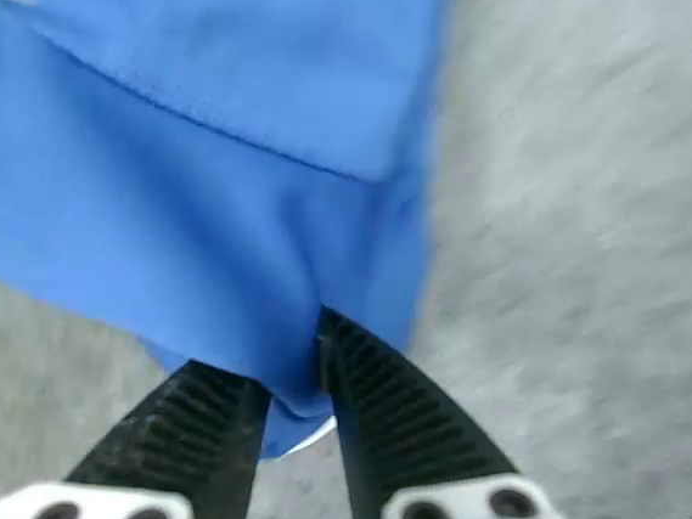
Question: Please tell me the depth of the surface at 305,0 as seen from the camera. Use centimeters. Leave out the unit.
Answer: 15.3

Question: What is the distance between the camera and the surface at 584,159, in centimeters? Leave out the unit.
Answer: 17.7

Question: is the surface at 499,30 closer than 8 cm to the camera
(Y/N)
Answer: N

Question: How much more distant from the viewpoint is the surface at 483,349 than the surface at 450,102, in centimeters? Leave out the unit.
Answer: 2.9

Question: If I'm looking through this camera, how far away is the surface at 461,123, in centimeters? Leave out the unit.
Answer: 17.3

Question: In this picture, how far from the camera is the surface at 480,214, in centimeters? Leave out the unit.
Answer: 18.2

